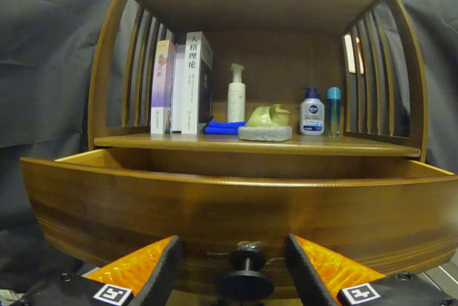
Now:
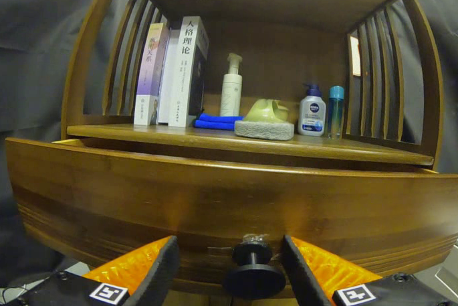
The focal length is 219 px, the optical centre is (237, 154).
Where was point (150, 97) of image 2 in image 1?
[163, 108]
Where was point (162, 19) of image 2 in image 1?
[168, 34]
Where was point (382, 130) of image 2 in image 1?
[377, 127]
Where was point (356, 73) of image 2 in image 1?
[353, 72]
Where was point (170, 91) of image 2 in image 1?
[181, 102]
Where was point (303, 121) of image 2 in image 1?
[303, 122]
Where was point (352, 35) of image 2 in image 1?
[346, 37]
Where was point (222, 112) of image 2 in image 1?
[229, 118]
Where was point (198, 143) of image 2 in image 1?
[207, 148]
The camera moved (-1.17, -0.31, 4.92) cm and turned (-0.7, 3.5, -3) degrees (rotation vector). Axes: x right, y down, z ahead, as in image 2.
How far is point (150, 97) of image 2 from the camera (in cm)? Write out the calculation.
In image 1: (163, 108)
Lens distortion: too large to triangulate
Depth: about 36.4 cm
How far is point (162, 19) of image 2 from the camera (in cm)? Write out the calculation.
In image 1: (168, 34)
Lens distortion: too large to triangulate
Depth: about 46.0 cm
